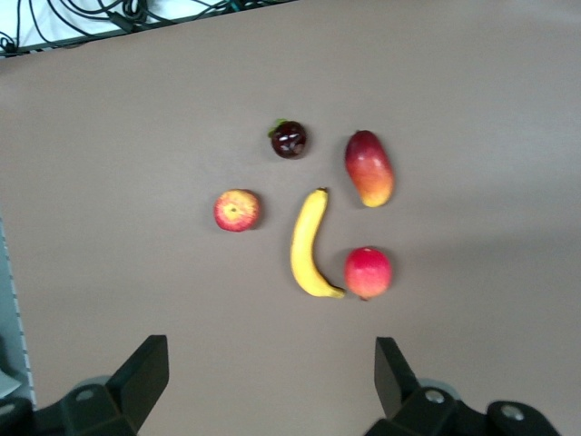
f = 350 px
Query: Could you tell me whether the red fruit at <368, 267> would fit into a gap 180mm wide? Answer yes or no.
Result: yes
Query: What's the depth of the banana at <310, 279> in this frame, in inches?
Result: Roughly 23.3in from the viewpoint.
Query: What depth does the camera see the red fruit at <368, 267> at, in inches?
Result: 21.5in from the camera.
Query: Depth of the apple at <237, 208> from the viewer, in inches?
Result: Looks like 22.3in.
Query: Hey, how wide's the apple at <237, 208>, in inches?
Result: I'd estimate 2.9in.
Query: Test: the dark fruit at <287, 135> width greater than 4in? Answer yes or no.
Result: no
